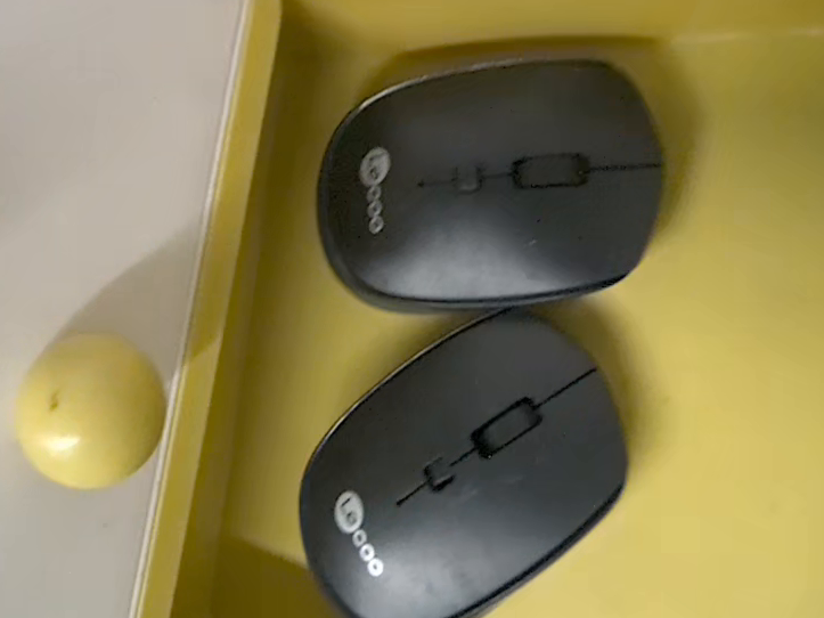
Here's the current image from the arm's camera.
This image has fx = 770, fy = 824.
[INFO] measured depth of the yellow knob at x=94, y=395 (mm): 148
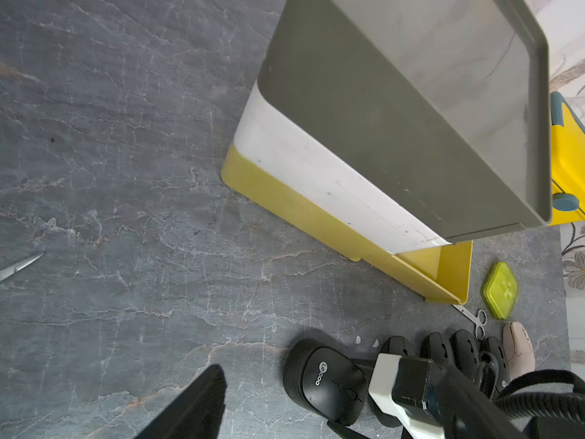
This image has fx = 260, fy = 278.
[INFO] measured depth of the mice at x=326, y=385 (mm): 263
